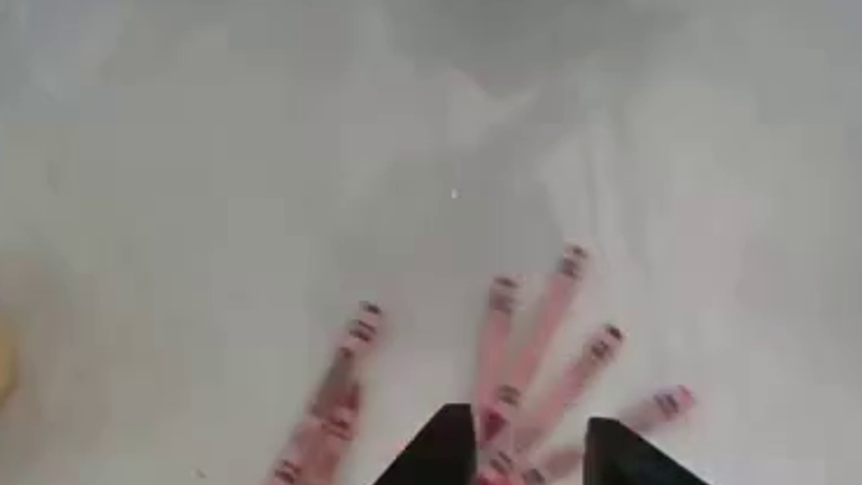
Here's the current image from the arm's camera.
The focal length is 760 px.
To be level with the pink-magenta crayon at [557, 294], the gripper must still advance 0.223 m.
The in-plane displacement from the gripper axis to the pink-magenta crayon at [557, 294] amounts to 0.034 m to the right and 0.051 m down.
